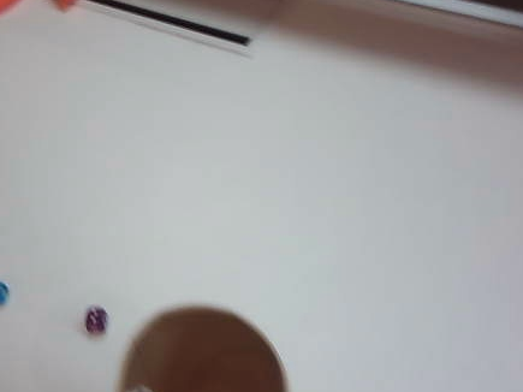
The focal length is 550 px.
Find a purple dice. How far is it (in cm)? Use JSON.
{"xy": [96, 320], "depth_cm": 34.9}
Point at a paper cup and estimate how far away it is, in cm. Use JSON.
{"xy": [219, 381], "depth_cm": 29.2}
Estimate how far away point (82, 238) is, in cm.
40.3
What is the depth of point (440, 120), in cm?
46.0
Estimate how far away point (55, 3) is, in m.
0.632
